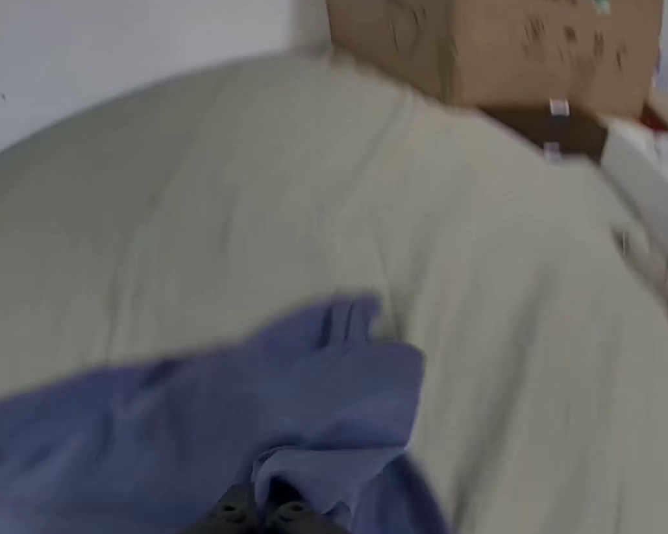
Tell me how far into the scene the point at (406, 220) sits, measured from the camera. 31.7 centimetres
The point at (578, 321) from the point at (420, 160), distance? 23.1 centimetres
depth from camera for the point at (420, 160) 39.3 centimetres
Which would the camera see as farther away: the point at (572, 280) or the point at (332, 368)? The point at (572, 280)
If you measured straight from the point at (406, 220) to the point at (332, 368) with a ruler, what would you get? 16.1 centimetres
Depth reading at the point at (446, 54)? 48.1 centimetres
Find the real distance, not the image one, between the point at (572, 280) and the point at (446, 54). 38.2 centimetres
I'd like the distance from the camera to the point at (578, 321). 23.7 centimetres
